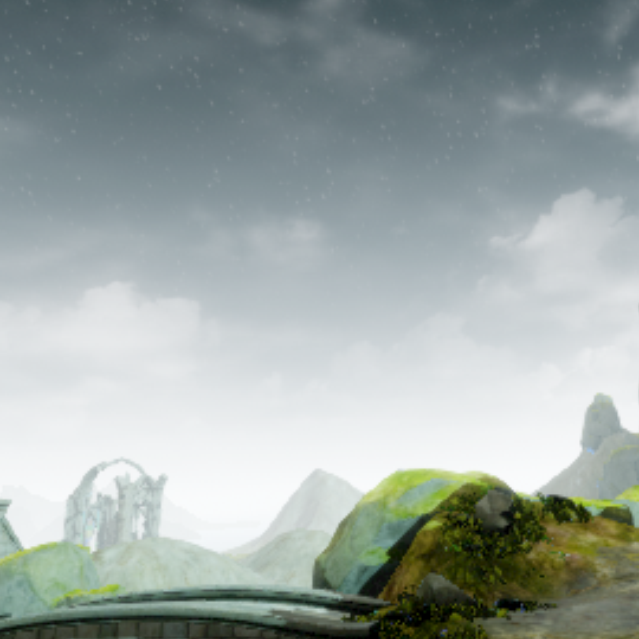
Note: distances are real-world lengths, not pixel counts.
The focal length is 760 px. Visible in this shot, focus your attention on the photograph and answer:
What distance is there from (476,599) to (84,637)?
9.16 m

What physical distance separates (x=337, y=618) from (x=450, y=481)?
23.4 feet

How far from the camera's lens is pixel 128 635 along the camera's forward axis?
19.8m

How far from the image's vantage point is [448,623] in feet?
53.5

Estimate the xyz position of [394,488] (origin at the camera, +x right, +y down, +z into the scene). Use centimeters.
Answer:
(272, 532, 2598)

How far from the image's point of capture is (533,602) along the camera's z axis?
18.6 meters

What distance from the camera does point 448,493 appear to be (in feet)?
83.3

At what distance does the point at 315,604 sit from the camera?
21.3 meters

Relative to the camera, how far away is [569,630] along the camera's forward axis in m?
15.3

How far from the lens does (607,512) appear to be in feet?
90.1

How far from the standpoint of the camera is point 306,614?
67.0ft

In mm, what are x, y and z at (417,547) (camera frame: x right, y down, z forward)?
(2993, 6173, 22309)

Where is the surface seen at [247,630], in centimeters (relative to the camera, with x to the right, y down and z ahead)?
(-131, 664, 1865)

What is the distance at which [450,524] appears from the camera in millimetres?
22102
